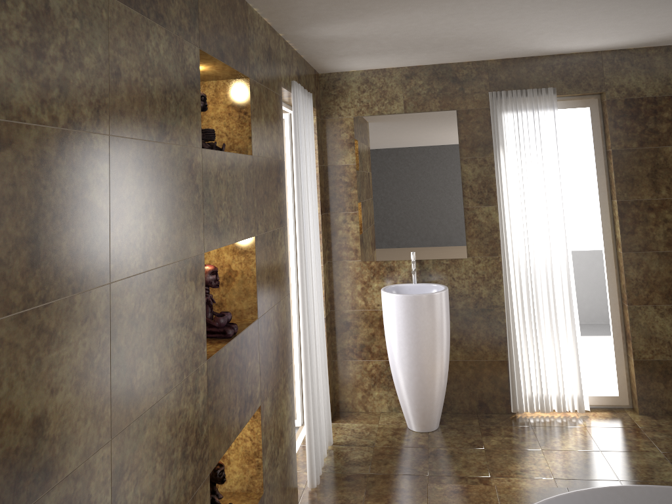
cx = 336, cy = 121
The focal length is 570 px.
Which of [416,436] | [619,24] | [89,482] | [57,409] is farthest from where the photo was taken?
[416,436]

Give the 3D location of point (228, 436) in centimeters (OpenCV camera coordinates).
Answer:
(-39, 114, 204)

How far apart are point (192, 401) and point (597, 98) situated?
3.53 meters

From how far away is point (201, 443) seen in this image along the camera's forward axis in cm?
181

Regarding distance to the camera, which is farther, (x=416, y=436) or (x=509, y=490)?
(x=416, y=436)

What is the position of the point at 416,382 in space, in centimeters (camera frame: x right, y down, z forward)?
(52, 168, 366)

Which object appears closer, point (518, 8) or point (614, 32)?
point (518, 8)

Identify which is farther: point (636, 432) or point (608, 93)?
point (608, 93)

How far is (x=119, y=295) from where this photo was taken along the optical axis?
140 cm

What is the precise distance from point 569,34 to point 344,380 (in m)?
2.86

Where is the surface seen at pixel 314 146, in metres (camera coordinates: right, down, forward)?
(-0.14, 0.17, 3.77)

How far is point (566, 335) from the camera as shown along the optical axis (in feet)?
12.8

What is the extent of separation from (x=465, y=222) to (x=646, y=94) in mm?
1558

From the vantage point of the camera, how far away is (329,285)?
4214 millimetres

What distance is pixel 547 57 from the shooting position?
4138 mm

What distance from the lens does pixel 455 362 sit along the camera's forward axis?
4.02m

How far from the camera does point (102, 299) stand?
1326 millimetres

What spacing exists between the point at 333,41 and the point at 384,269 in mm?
1777

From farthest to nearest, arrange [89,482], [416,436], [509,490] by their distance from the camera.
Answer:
[416,436]
[509,490]
[89,482]

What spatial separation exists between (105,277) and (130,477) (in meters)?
0.51

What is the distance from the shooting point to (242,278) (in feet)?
8.22

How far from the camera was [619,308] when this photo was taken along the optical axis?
4.01m

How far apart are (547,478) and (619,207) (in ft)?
5.91
